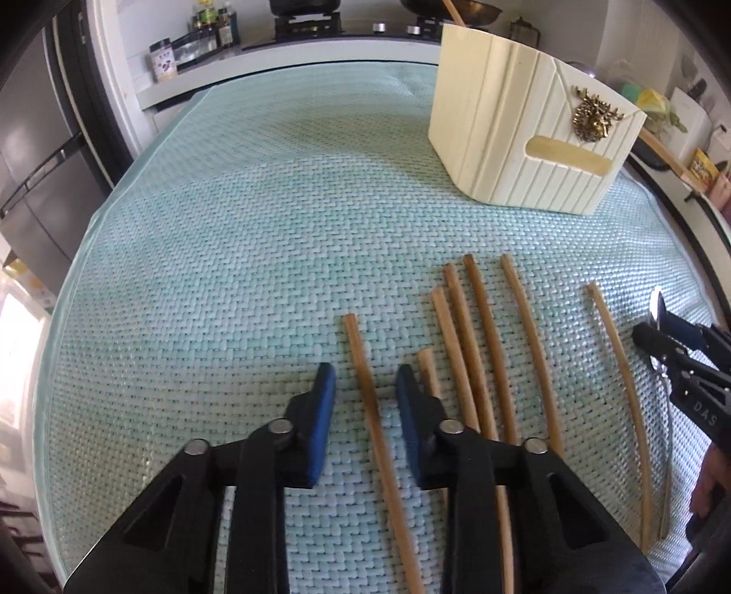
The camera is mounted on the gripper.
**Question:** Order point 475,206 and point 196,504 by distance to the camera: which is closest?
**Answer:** point 196,504

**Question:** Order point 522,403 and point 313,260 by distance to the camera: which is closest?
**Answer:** point 522,403

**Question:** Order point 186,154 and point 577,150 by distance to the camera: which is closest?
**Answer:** point 577,150

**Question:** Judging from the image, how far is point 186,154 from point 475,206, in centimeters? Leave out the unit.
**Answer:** 30.6

